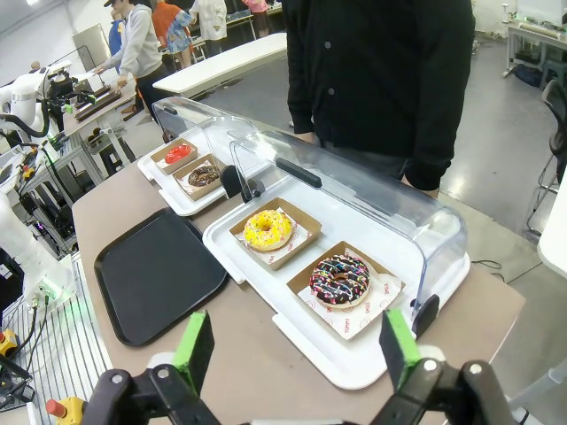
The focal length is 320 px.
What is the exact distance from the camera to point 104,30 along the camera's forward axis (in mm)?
4052

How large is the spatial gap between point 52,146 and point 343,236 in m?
2.57

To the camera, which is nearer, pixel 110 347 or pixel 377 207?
pixel 377 207

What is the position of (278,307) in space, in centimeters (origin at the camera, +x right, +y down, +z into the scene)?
(-0.9, 14.2, 50.0)

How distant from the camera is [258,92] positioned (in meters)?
3.67

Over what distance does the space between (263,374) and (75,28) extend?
5754mm

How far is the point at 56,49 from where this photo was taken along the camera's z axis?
369.2cm

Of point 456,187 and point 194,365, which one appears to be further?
point 456,187

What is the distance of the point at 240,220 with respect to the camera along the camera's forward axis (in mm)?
676

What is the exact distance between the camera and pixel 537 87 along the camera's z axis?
8.208 ft

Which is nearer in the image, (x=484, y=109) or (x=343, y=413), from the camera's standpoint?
(x=343, y=413)

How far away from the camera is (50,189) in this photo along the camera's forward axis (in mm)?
2246

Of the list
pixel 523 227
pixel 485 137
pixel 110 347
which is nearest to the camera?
pixel 110 347

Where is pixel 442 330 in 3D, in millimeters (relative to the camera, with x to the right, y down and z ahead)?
(235, 165, 414)

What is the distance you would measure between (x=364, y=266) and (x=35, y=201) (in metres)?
2.59

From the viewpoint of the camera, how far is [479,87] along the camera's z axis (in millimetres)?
2659

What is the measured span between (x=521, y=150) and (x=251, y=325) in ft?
7.69

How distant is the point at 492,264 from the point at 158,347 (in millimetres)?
1467

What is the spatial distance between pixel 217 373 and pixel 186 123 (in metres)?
0.60

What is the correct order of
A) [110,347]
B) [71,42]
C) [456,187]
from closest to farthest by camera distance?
[110,347] → [456,187] → [71,42]

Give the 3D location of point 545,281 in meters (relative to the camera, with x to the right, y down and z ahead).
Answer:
(1.249, 0.296, 1.140)

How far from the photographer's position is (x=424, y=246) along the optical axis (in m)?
0.33

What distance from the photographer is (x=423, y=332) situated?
41.8 centimetres
